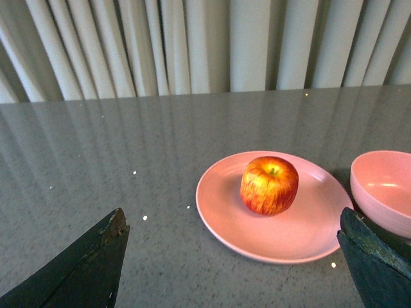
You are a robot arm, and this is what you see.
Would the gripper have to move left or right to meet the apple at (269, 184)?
right
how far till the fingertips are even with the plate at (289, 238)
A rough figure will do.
14 cm
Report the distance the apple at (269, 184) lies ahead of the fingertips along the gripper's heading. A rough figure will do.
16 cm
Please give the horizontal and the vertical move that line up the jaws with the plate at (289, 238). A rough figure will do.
right: 9 cm, down: 16 cm
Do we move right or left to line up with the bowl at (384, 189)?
right
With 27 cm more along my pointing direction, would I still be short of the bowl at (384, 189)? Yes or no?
no
